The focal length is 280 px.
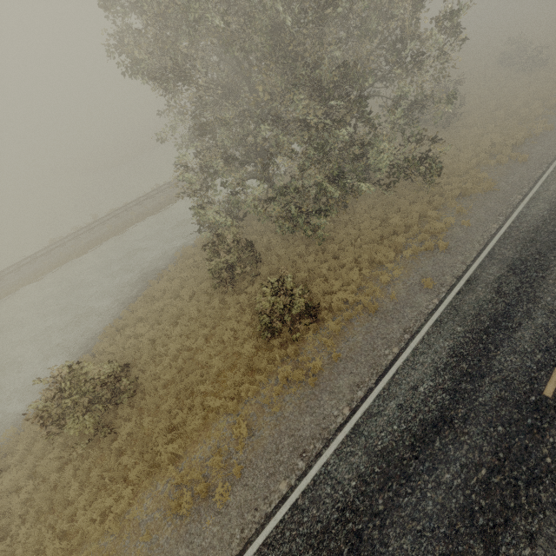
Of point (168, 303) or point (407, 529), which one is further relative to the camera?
point (168, 303)

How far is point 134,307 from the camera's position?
16891mm

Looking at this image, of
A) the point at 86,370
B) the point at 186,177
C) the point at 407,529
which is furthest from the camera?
the point at 186,177

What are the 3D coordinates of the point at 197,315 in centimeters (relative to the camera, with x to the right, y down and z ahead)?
(-441, 207, 1526)

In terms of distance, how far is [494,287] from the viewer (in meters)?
11.0

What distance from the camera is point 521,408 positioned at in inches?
309

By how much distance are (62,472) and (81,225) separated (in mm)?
30873

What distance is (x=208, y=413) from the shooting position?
35.9 feet

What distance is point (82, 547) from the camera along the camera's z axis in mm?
8734

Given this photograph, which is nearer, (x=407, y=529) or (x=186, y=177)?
(x=407, y=529)

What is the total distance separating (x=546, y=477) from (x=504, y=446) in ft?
2.88

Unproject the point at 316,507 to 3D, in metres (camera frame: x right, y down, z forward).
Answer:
(1.05, 6.27, 7.58)

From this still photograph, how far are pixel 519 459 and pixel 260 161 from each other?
44.5 feet

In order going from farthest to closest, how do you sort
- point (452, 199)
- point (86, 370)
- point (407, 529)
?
point (452, 199), point (86, 370), point (407, 529)

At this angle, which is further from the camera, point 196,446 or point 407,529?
point 196,446

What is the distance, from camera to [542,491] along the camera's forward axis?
21.6 ft

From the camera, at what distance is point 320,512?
749 cm

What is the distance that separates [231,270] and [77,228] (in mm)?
25689

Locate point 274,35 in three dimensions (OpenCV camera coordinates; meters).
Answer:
(-0.11, -9.14, 10.46)

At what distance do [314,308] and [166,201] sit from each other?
2430cm

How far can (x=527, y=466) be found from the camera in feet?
22.8

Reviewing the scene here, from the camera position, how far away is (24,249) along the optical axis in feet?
108
